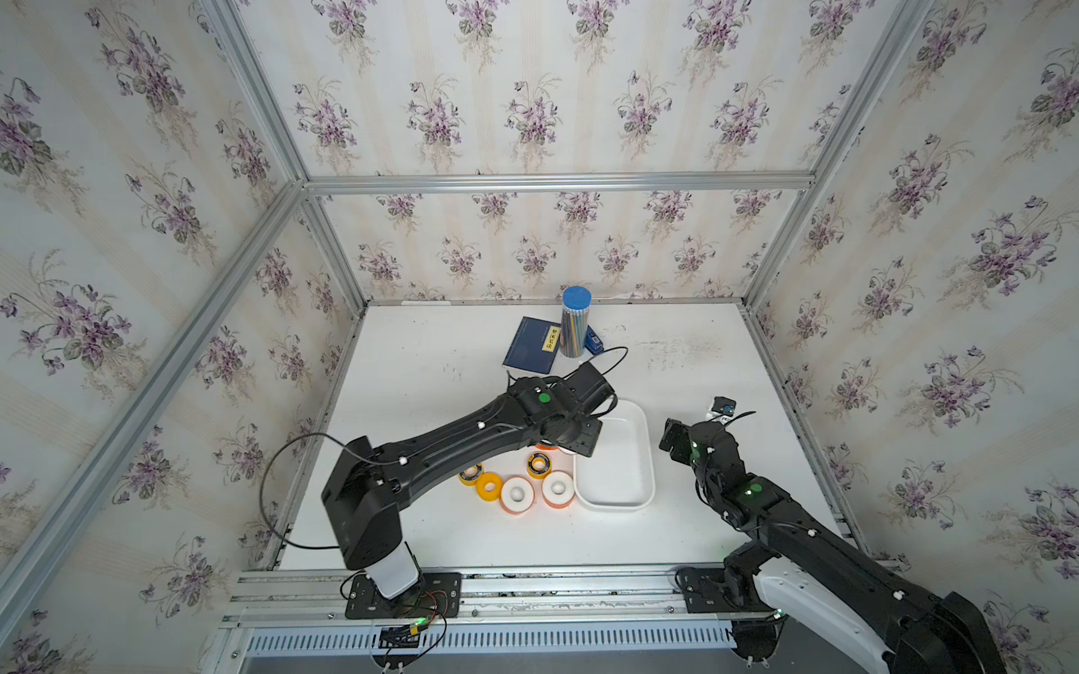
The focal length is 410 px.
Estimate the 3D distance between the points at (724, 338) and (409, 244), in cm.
91.0
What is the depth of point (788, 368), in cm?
111.7
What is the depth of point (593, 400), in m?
0.608
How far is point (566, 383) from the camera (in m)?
0.602
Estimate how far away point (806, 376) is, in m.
1.053
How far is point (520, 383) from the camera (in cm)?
55.9
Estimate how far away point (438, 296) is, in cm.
126.1
